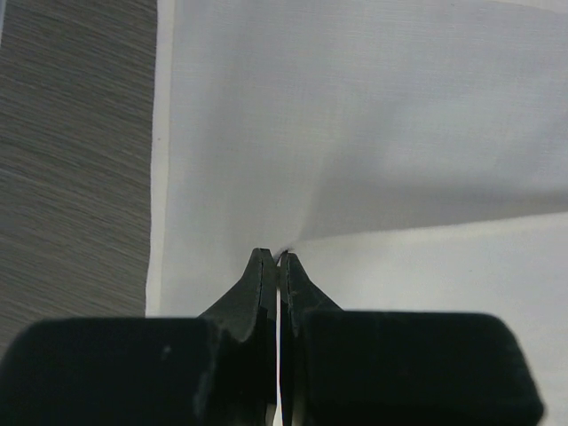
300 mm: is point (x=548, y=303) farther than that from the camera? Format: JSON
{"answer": false}

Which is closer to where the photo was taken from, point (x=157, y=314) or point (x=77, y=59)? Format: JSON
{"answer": "point (x=77, y=59)"}

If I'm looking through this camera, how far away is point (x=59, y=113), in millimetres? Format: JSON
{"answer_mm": 209}

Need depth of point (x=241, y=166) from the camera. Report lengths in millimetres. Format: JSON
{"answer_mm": 207}

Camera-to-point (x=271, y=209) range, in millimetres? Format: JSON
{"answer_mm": 212}

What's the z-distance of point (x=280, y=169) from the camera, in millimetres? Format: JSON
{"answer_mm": 205}

